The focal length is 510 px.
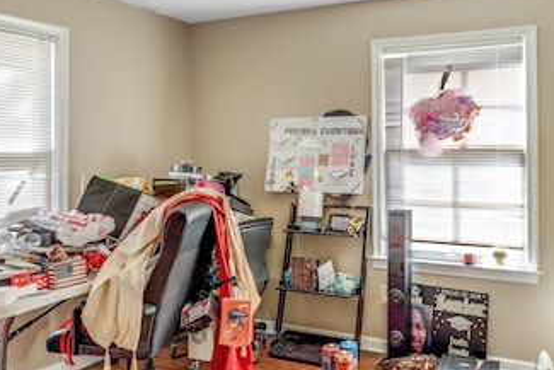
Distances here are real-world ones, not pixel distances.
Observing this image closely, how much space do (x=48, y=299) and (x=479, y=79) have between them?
260 cm

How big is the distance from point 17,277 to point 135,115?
171 centimetres

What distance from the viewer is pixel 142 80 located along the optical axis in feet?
12.8

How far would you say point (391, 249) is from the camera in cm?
325

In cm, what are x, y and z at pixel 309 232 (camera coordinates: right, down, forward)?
(25, 32, 358)

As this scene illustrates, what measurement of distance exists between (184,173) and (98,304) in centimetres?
126

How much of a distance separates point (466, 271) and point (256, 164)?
1.75 meters

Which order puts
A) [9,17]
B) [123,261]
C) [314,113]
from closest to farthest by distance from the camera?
1. [123,261]
2. [9,17]
3. [314,113]

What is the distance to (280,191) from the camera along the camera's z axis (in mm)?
3819

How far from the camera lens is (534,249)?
2.91 metres

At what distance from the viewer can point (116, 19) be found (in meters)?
3.71

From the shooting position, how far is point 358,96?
349 cm

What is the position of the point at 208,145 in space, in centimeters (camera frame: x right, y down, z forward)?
(-52, -33, 426)

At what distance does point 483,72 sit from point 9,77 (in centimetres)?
284

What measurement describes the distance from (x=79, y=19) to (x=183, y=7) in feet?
2.34

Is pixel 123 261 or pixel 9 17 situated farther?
pixel 9 17

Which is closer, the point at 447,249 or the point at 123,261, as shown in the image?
the point at 123,261

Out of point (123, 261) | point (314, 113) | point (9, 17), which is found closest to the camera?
point (123, 261)

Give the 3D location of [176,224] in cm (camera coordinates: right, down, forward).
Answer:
(-45, 17, 254)

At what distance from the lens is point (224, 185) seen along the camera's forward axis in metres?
3.88

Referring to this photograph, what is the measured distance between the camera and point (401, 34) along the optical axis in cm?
328

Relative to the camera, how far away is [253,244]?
11.7 feet

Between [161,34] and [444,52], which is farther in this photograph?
[161,34]
